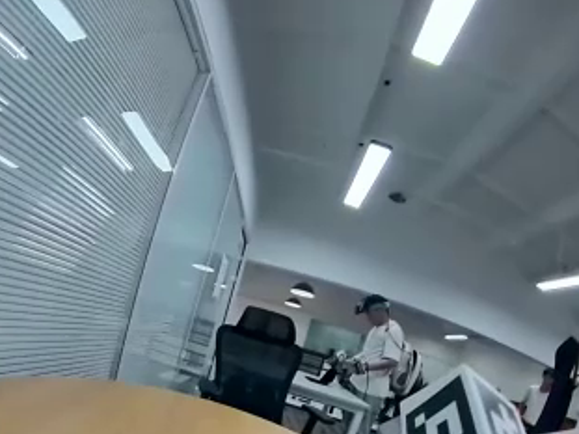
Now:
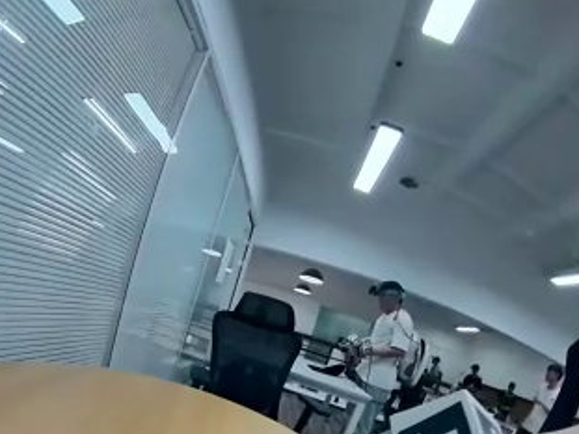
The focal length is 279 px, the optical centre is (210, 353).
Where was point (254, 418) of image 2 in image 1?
[262, 424]
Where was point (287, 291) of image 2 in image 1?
[280, 305]
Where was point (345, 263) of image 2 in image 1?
[335, 276]
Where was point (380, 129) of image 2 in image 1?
[370, 147]
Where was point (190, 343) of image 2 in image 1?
[185, 358]
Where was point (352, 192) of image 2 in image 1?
[342, 208]
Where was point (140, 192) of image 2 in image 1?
[143, 212]
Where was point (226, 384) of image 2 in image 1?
[230, 396]
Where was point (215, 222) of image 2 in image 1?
[212, 239]
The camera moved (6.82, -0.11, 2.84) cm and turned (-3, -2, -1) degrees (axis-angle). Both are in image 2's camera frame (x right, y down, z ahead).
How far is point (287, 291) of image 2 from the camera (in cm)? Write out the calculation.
In image 1: (280, 305)
Lens distortion: small
Corrected for the turn = (280, 305) rotated by (3, 2, 1) degrees = (292, 291)
Parallax in x = 292 − 287 = 5 px, too small to triangulate
Estimated depth ≈ 493.6 cm
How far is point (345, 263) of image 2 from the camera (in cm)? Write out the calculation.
In image 1: (335, 276)
Lens distortion: too large to triangulate
Estimated depth ≈ 400.9 cm
